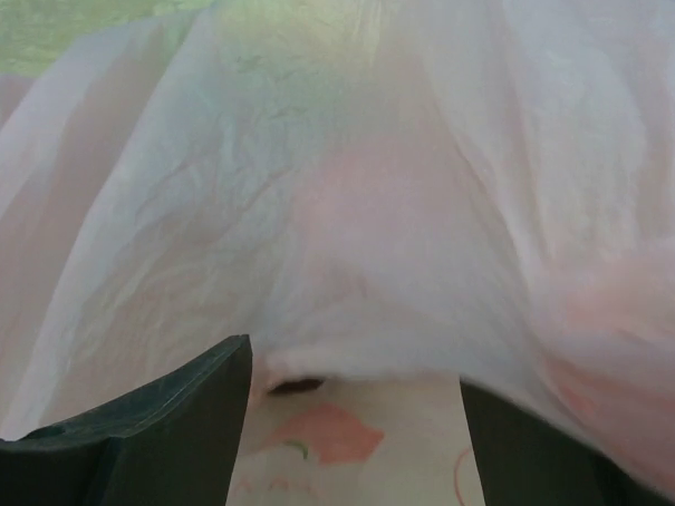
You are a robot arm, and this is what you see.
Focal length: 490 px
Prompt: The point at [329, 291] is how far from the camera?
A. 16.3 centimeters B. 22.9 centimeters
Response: B

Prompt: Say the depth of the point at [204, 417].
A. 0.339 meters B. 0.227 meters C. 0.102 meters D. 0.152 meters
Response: C

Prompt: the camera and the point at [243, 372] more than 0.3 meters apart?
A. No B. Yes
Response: A

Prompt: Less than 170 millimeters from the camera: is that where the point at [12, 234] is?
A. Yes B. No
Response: B

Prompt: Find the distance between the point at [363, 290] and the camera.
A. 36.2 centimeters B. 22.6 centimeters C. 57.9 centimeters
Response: B

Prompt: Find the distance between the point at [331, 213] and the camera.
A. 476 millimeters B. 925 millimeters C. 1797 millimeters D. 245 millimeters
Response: D

